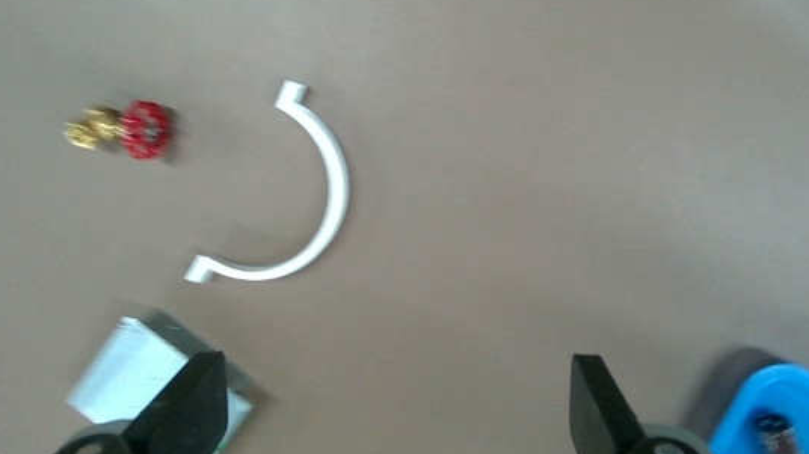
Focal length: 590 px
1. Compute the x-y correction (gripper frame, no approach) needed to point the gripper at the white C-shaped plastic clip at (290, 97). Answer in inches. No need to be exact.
Move 5 inches to the left and 4 inches up.
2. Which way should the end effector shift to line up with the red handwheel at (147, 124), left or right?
Left for the red handwheel at (147, 124).
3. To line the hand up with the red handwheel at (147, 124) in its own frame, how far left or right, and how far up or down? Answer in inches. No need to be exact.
The alignment correction needed for the red handwheel at (147, 124) in the gripper's frame is 9 inches to the left and 3 inches up.
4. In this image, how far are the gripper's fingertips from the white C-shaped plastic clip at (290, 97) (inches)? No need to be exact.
Approximately 15 inches.
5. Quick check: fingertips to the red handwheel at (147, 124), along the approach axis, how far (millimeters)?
332 millimeters more.
